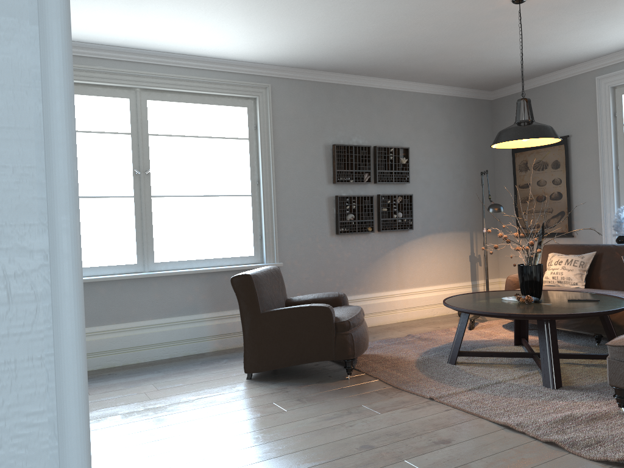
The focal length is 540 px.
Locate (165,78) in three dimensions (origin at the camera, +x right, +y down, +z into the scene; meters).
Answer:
(-1.33, -1.38, 4.89)

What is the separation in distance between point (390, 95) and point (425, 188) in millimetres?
1155

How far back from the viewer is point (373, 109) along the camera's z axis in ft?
19.8

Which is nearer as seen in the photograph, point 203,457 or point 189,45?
point 203,457

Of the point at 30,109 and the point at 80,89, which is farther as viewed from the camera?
the point at 80,89

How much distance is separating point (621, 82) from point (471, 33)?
1931mm

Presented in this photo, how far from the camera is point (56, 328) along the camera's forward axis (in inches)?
8.2

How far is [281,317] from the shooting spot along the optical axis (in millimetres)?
3923

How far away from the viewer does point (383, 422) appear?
3017 millimetres

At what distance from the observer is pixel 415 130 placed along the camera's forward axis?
6335 mm

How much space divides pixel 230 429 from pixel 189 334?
2035 millimetres

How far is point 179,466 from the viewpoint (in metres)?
2.57

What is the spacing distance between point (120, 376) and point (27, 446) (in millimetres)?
4454

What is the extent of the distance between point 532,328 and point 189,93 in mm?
4027

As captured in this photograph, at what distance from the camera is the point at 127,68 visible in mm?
4756

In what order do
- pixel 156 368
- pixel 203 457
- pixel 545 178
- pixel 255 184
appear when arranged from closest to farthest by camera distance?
1. pixel 203 457
2. pixel 156 368
3. pixel 255 184
4. pixel 545 178

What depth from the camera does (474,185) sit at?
6783 mm

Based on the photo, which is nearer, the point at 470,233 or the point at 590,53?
the point at 590,53

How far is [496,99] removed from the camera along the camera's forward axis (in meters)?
6.90

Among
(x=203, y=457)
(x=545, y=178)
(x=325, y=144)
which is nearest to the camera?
(x=203, y=457)

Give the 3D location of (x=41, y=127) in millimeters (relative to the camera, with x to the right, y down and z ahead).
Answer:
(-105, -40, 209)

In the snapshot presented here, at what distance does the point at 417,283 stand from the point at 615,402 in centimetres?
323

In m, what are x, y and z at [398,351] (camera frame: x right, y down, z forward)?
(0.73, 1.03, 4.57)
